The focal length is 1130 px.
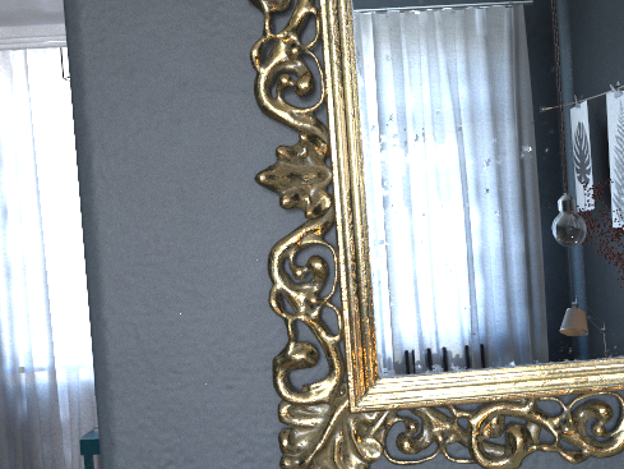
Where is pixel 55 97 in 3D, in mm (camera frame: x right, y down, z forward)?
(-1551, -831, 7138)

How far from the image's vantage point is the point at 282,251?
1408 millimetres

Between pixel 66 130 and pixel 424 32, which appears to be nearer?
pixel 424 32

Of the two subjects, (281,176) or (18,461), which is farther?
(18,461)

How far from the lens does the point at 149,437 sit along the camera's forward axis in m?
1.45

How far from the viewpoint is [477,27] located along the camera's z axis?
55.9 inches

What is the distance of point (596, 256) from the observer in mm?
1423

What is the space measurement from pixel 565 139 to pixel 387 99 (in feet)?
0.77

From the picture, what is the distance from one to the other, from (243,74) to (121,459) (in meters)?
0.51

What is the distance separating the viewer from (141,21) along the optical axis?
1.44 meters

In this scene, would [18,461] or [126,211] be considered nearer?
[126,211]

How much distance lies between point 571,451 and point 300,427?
34 cm

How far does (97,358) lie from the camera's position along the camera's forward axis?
1447mm

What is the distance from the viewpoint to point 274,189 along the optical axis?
1401 mm

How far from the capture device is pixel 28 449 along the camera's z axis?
7.14m

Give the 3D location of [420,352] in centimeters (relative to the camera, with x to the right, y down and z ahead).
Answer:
(14, 15, 142)

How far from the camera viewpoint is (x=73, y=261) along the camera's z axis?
7153mm

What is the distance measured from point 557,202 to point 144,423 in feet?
1.94

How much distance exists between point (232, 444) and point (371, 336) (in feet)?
0.74

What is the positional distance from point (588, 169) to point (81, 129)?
639mm

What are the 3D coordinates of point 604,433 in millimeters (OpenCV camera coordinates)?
(370, 253, 1401)
